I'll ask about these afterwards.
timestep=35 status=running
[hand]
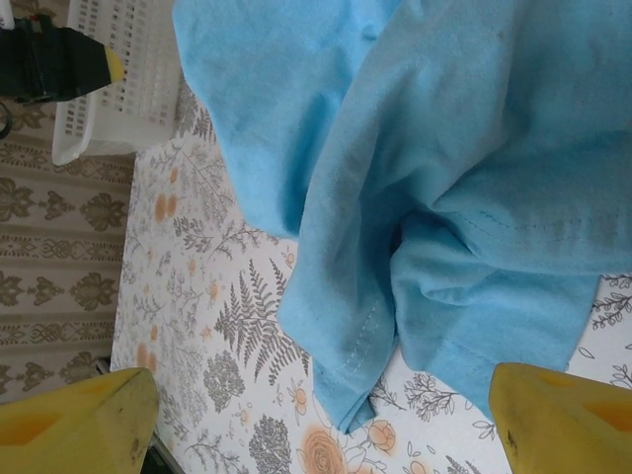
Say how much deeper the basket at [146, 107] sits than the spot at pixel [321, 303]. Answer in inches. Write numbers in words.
twelve inches
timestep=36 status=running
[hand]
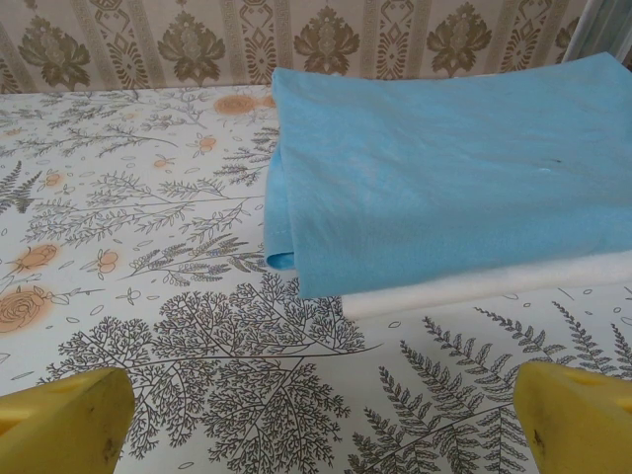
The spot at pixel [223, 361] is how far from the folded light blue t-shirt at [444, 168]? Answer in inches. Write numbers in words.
six inches
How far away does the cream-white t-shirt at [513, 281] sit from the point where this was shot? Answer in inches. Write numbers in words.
eight inches
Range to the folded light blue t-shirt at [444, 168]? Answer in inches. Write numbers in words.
nine inches
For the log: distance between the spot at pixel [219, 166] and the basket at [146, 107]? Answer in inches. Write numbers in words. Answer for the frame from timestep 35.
six inches
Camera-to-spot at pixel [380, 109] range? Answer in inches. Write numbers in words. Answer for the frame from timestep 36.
eleven inches
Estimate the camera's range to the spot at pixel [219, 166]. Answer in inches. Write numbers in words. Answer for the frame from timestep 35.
sixteen inches
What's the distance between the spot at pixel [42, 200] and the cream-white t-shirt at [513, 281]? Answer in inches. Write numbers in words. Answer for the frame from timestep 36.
twelve inches
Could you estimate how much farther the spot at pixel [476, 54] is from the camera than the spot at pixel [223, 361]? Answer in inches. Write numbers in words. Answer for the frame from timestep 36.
nine inches
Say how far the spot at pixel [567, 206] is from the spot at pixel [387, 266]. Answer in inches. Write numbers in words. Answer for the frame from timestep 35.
three inches
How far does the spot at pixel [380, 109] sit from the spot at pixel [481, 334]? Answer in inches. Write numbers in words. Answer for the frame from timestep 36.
six inches
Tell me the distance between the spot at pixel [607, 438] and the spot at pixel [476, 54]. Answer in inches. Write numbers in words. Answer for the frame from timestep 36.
seventeen inches
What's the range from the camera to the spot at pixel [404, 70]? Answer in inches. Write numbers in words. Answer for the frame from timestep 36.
seventeen inches
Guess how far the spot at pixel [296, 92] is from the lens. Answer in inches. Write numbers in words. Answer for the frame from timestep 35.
seven inches
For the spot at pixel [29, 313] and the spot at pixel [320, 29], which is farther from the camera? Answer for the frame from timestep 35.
the spot at pixel [29, 313]
